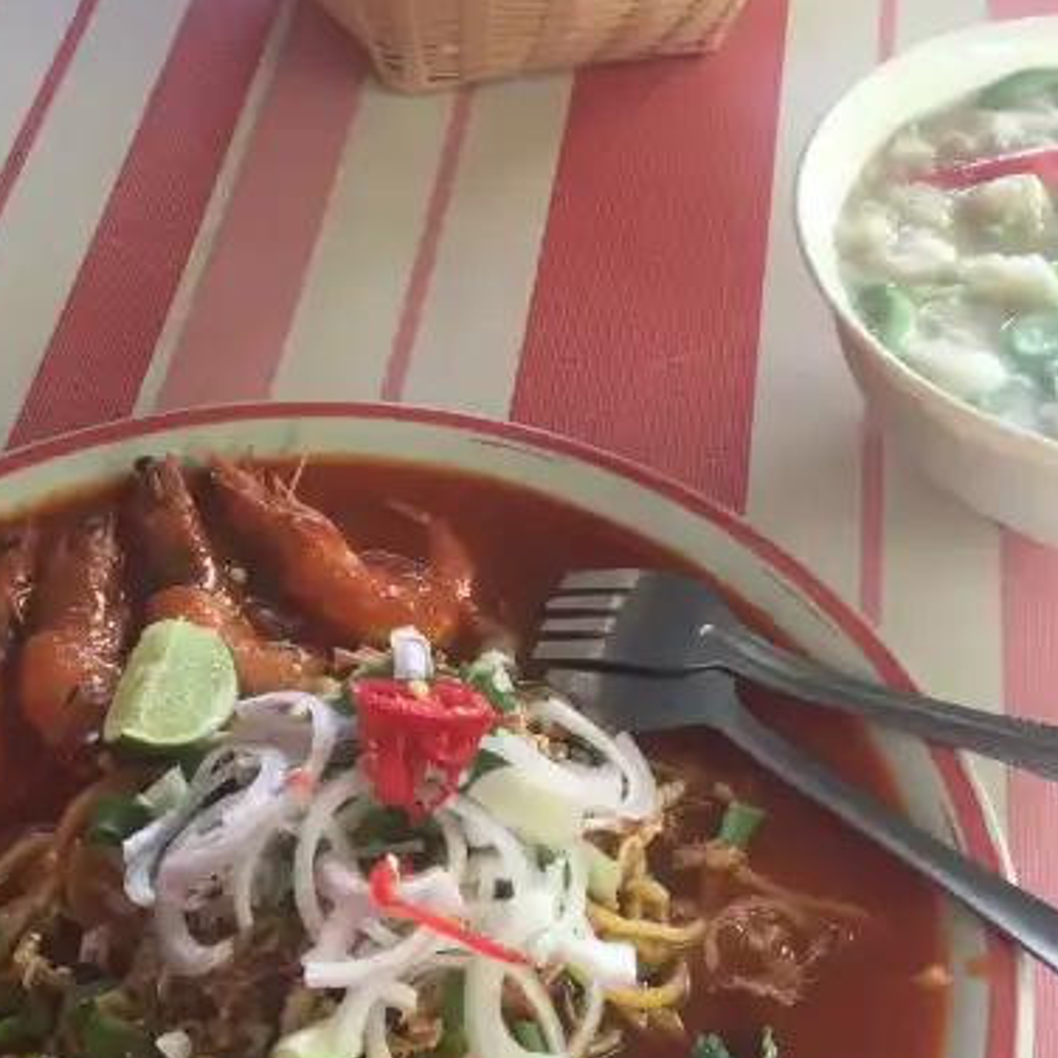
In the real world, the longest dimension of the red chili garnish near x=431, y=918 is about 4 cm.
